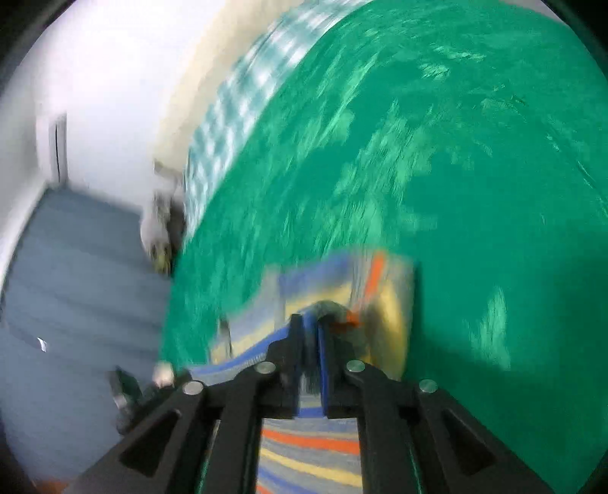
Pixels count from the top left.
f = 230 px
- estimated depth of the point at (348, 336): 143 mm
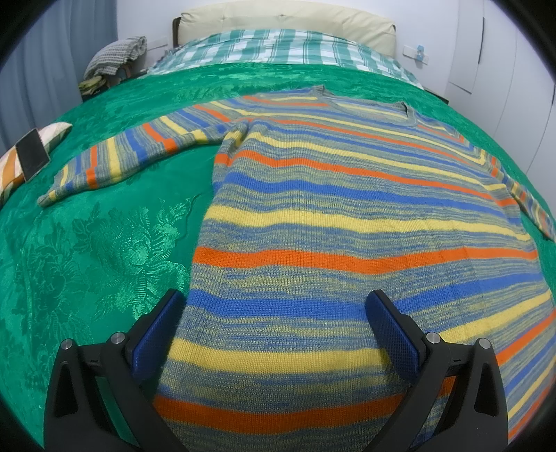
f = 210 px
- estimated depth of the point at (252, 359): 75 mm
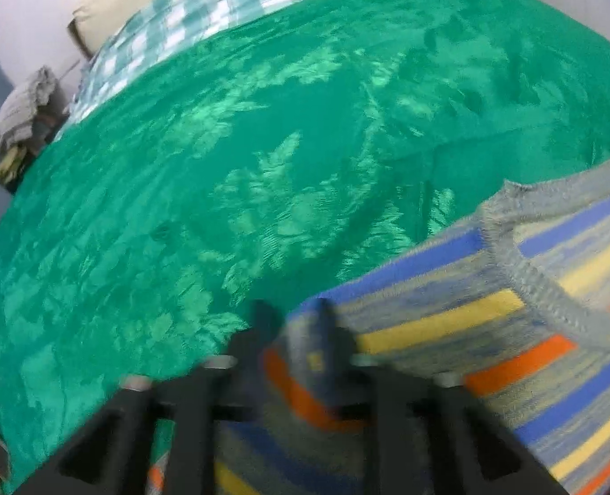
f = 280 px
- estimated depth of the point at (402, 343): 101 mm
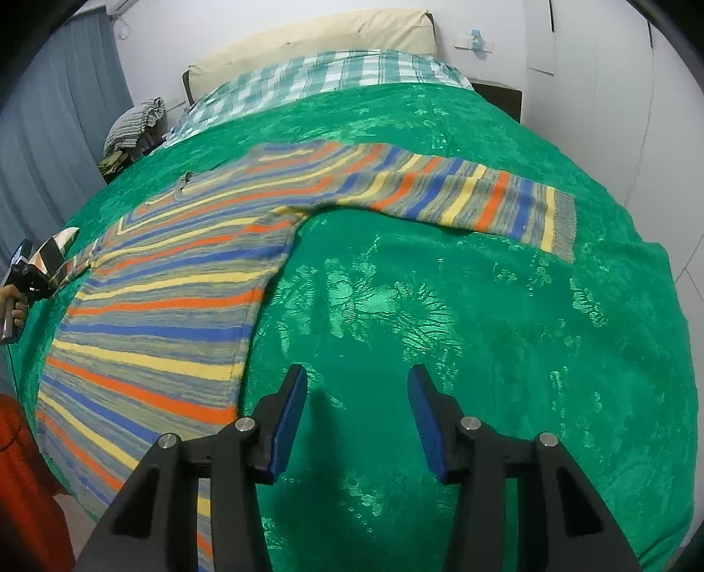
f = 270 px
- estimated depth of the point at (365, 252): 214 mm
